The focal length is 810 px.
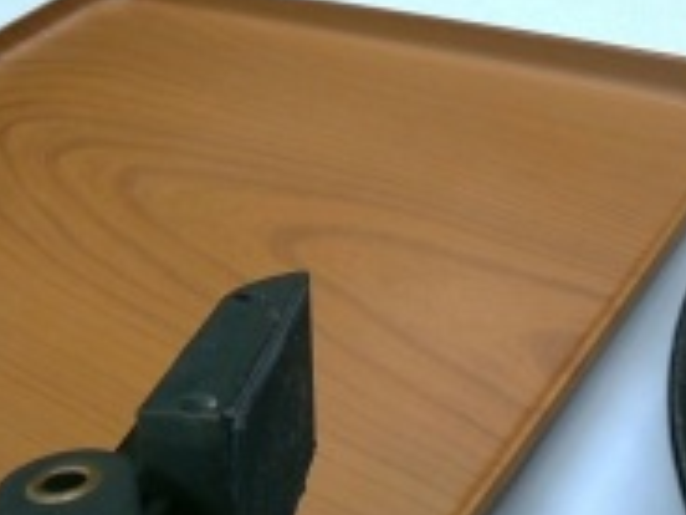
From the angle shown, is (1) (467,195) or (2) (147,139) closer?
(1) (467,195)

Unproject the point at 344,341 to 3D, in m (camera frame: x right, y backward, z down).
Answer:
(0.001, -0.224, 0.023)

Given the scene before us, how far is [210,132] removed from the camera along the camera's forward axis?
33.4cm

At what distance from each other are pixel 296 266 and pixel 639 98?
0.429 ft

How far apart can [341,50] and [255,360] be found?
0.295 meters

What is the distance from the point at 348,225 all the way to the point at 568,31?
137 mm

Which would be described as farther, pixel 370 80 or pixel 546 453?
pixel 370 80

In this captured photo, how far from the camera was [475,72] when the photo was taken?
1.028ft

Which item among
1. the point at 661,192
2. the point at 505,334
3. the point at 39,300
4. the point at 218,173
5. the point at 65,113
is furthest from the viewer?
the point at 65,113

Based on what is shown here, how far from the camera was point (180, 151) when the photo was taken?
12.98 inches

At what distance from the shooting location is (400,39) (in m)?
0.347

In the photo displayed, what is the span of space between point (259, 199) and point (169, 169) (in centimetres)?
5.0

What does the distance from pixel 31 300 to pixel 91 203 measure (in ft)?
0.164

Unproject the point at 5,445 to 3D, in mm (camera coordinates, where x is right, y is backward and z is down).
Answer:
(-91, -234, 52)

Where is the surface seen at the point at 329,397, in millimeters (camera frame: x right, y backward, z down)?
(-3, -210, 36)

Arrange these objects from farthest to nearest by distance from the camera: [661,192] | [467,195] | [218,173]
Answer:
[218,173], [467,195], [661,192]

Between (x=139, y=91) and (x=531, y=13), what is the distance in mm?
178

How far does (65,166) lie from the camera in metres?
0.347

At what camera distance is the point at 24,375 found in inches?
10.03

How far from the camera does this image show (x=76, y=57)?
432 mm

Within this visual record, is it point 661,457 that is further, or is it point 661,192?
point 661,192

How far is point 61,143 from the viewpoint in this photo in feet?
1.187

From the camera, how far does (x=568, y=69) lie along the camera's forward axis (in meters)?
0.293
